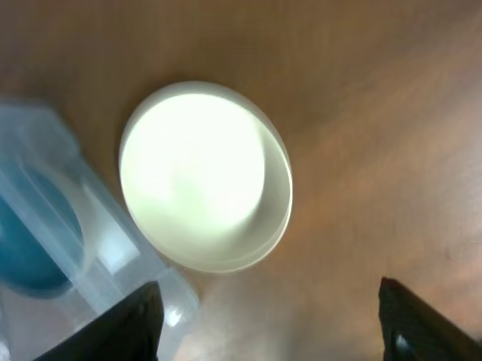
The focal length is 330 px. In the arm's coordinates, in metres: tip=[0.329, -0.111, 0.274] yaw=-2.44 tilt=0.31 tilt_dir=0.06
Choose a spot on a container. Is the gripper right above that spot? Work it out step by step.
Container: pixel (8, 135)
Where the gripper would land: (328, 151)
Offset right in the picture ≈ -0.340 m
Offset up in the picture ≈ 0.018 m
Picture right, in the arm's axes = (cos(yaw), sin(yaw)) = (cos(-2.44), sin(-2.44)) = (-0.764, -0.645)
Picture up, in the arm's axes = (-sin(yaw), cos(yaw)) = (0.645, -0.764)
Move = offset right · picture right + offset up · picture up = -0.340 · (-0.764, -0.645) + 0.018 · (0.645, -0.764) = (0.271, 0.206) m
Target = tip + move = (0.329, -0.111) + (0.271, 0.206) = (0.600, 0.095) m
Length of the move = √(0.271² + 0.206²) = 0.340 m
Lined up (within 0.02 m)? 0.340 ≥ 0.02, so no
